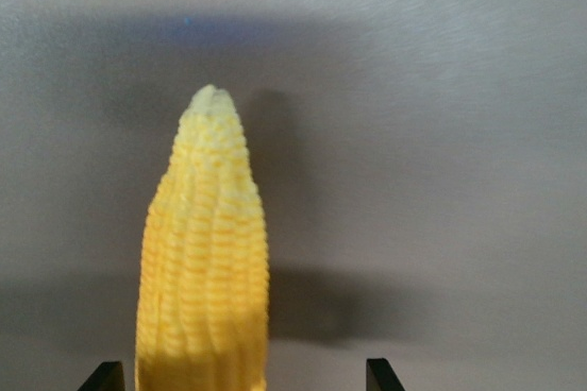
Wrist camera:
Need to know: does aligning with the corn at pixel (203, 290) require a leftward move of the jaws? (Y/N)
Y
